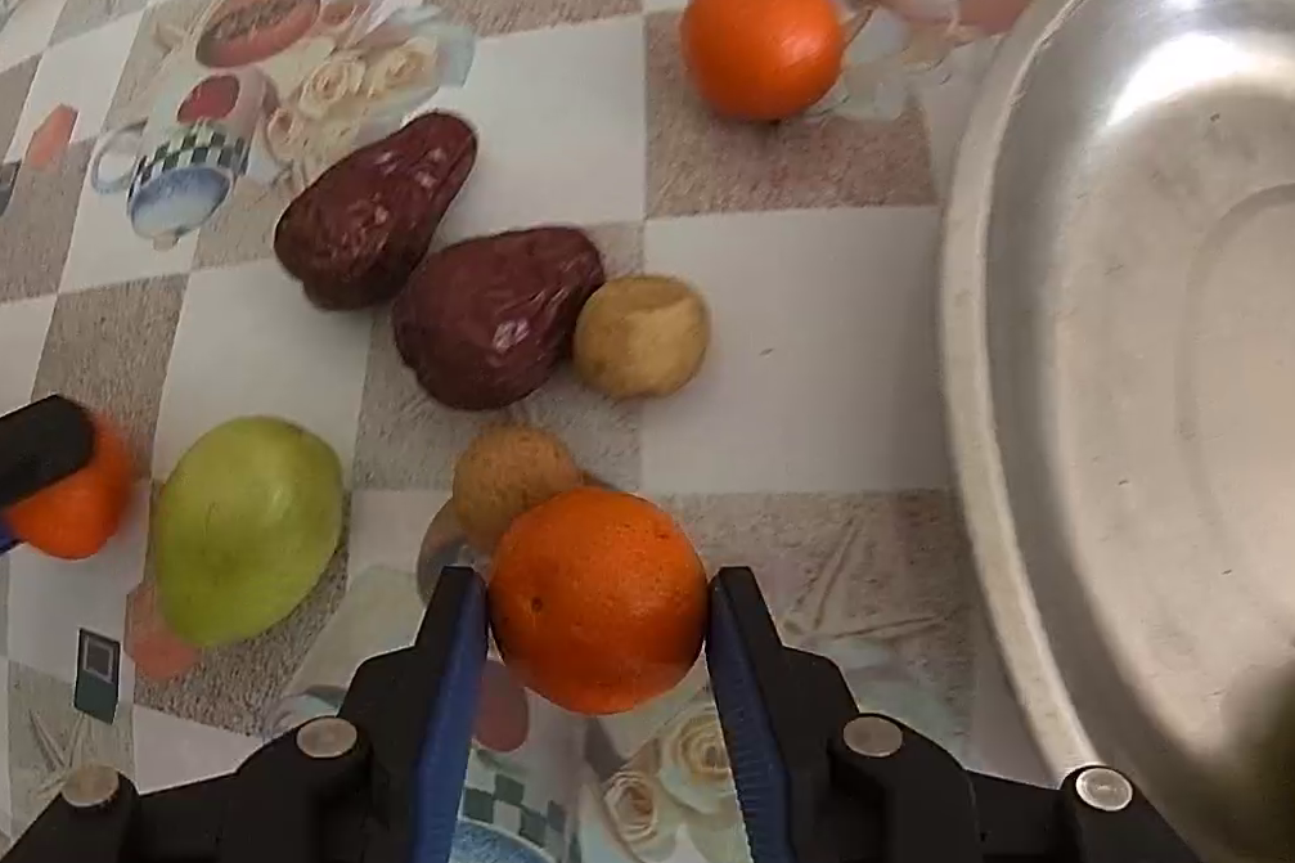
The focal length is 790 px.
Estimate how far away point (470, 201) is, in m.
0.184
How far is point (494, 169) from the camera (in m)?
0.185
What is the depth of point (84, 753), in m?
0.171
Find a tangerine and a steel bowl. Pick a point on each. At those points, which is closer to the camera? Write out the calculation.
Tangerine: at (594, 574), depth ≈ 10.9 cm
Steel bowl: at (1251, 220), depth ≈ 13.3 cm
Depths: 10.9 < 13.3
Answer: tangerine
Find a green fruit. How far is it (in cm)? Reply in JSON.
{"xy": [244, 527], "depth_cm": 13.9}
